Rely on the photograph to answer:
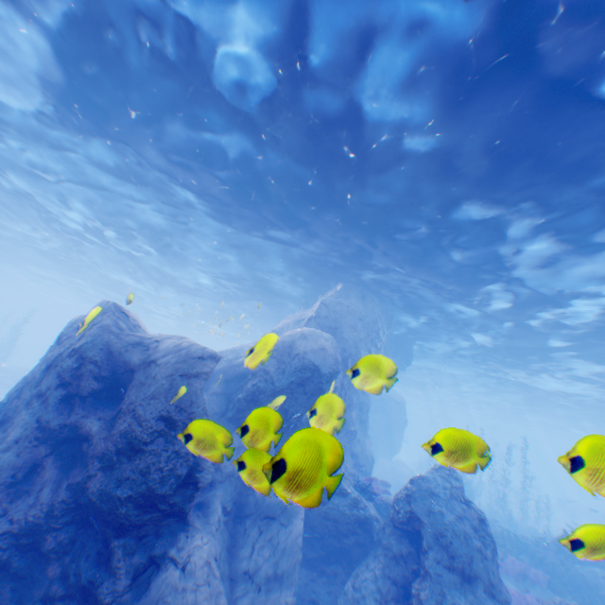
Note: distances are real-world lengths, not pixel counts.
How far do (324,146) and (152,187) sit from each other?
8.40 m

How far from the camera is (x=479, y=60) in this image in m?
5.92

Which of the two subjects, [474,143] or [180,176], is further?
[180,176]

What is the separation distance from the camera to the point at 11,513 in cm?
554

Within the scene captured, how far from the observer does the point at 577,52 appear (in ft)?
17.9

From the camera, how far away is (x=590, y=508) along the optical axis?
24984 millimetres

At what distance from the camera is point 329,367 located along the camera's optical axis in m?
10.6

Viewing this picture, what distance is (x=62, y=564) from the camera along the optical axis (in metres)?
5.38

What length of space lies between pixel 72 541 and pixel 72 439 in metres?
1.82

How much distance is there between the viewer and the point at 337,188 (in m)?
10.2

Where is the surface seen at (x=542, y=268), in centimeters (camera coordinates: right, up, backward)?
(902, 126, -1138)

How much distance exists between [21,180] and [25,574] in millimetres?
18025

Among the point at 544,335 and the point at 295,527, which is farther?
the point at 544,335

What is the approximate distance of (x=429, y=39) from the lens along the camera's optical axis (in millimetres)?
5816

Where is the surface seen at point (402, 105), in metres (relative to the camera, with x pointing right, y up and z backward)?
(2.35, 4.63, -7.11)

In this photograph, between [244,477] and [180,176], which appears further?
[180,176]

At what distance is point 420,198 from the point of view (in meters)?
9.70

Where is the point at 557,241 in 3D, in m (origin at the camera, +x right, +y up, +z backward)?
(8.32, 1.99, -9.88)

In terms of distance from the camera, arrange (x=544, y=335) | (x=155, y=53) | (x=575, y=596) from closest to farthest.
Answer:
(x=155, y=53) → (x=575, y=596) → (x=544, y=335)

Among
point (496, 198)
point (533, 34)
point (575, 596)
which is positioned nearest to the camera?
point (533, 34)

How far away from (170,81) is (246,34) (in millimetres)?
2785

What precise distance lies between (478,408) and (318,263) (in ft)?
150

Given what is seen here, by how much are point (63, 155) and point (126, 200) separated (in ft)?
9.26
